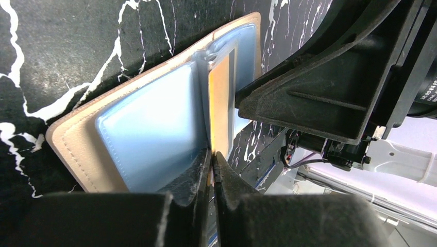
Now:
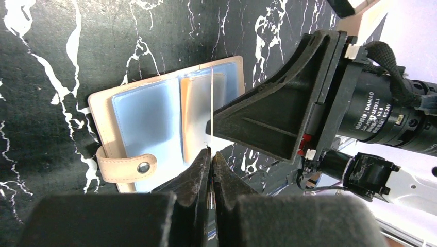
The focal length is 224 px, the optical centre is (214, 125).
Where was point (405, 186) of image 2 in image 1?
[384, 154]
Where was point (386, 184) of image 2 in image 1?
[367, 154]
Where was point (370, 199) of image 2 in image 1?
[348, 169]
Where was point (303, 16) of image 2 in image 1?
out of view
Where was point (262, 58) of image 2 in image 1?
[273, 21]
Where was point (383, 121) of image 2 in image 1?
out of view
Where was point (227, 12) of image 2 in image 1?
out of view
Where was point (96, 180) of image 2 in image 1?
hidden
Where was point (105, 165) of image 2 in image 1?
hidden
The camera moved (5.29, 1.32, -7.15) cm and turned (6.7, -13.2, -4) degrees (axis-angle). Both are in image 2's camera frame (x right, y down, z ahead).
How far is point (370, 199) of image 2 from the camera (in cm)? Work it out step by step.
Same point in image 1: (348, 169)
Lens distortion: small
With the camera's turn undone = (348, 169) rotated by (-6.7, 13.2, 4) degrees = (433, 223)
Shift in x = 433 − 370 = 63 px
Pixels from centre = 433 − 214 = 219 px
Depth = (focal length × move right − pixels from centre × move ahead) ÷ shift = (224 × 5.29 − 219 × (-7.15)) ÷ 63 = (1184.96 − (-1565.85)) ÷ 63 = 2750.81 ÷ 63 = 43.7 cm
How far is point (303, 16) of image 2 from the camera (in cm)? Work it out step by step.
Same point in image 1: out of view, so can't triangulate
Estimated depth ≈ 31.2 cm
